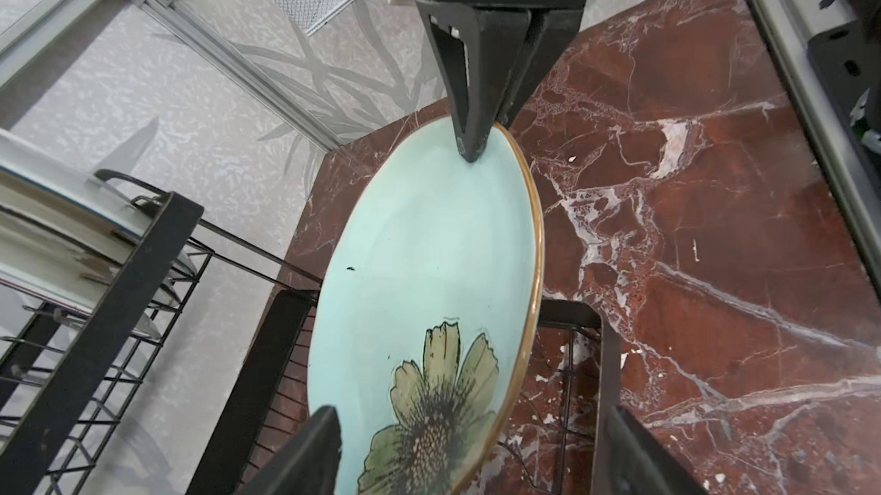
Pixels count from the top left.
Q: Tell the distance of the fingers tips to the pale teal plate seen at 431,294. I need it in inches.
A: 4.1
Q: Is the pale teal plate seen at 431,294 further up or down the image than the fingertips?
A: up
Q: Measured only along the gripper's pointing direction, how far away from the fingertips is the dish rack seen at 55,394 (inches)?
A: 1.9
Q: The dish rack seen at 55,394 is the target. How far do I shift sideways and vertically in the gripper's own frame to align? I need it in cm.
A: 19.0 to the left, 5.0 down
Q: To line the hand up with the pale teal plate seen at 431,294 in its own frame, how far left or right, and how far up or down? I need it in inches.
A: 0.9 to the left, 1.3 down
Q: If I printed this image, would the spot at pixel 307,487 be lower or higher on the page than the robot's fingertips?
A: lower
